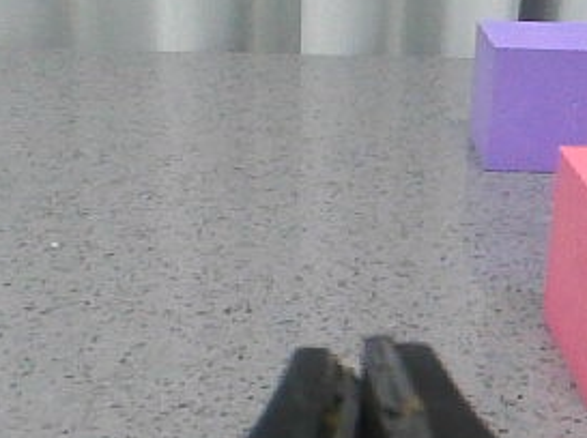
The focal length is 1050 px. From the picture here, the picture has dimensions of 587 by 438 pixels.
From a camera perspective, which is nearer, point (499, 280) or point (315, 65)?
point (499, 280)

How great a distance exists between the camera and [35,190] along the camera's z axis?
1.518 ft

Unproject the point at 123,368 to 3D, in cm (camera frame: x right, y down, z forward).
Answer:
(-5.1, 4.5, 32.4)

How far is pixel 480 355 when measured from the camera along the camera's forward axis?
33.2 cm

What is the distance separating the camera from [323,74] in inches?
25.71

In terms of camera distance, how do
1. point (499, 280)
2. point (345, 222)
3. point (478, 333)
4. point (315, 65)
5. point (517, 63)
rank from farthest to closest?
point (315, 65) → point (517, 63) → point (345, 222) → point (499, 280) → point (478, 333)

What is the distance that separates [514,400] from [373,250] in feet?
0.369

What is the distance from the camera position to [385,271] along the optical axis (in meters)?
0.388

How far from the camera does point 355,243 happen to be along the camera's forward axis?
1.353 feet

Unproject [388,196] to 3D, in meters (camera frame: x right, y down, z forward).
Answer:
(0.041, -0.010, 0.459)

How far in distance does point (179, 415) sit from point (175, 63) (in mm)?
407

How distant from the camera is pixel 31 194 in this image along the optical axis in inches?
17.99

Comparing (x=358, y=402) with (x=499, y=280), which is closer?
(x=358, y=402)

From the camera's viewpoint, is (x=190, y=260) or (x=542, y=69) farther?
(x=542, y=69)

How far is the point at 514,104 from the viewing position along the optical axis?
0.478m

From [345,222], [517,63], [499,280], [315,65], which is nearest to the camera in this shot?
[499,280]

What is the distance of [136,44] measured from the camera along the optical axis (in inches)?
28.28

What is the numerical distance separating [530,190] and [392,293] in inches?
5.04

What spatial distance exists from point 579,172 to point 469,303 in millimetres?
72

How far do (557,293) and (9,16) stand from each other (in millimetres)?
486

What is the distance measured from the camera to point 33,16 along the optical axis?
0.714 meters

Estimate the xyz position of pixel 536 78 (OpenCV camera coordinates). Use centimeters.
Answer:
(11.1, -6.4, 47.3)

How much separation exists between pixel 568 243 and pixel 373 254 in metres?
0.095
